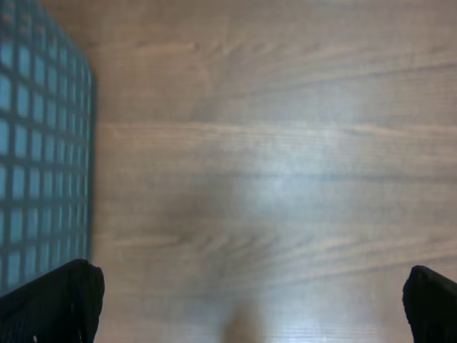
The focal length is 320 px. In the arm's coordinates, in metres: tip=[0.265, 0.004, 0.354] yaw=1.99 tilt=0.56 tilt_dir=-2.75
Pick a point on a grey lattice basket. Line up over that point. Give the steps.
Grey lattice basket: at (13, 155)
Going straight down, the gripper lands at: (246, 216)
Gap right in the picture ≈ -0.197 m
Gap up in the picture ≈ 0.058 m
Picture right, in the arm's axes = (cos(yaw), sin(yaw)) = (cos(1.99), sin(1.99)) = (-0.407, 0.913)
Picture up, in the arm's axes = (-sin(yaw), cos(yaw)) = (-0.913, -0.407)
Move = gap right × picture right + gap up × picture up = -0.197 × (-0.407, 0.913) + 0.058 × (-0.913, -0.407) = (0.027, -0.203) m
Goal = tip + move = (0.265, 0.004) + (0.027, -0.203) = (0.292, -0.199) m
Distance to move = √(0.027² + (-0.203)²) = 0.205 m
Already lined up (within 0.02 m)? 0.205 ≥ 0.02, so no
